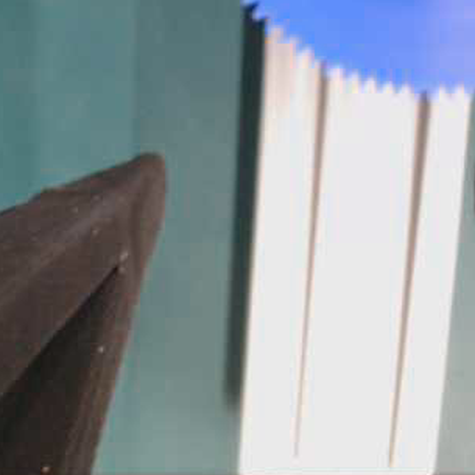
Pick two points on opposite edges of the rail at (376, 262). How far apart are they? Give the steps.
Actual size ≈ 6.8 cm
Edge pixels: (252, 254), (455, 267)
Size in pixels = sqrt((455 - 252)^2 + (267 - 254)^2) = 203 px
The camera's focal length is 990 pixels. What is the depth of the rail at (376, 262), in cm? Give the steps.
Depth = focal length * actual size / size in pixels = 990 * 6.8 / 203 = 33.2 cm
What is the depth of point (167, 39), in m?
0.341
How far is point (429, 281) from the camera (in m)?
0.332
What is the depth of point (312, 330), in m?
0.338
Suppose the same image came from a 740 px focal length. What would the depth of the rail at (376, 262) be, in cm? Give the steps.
Depth = focal length * actual size / size in pixels = 740 * 6.8 / 203 = 24.8 cm
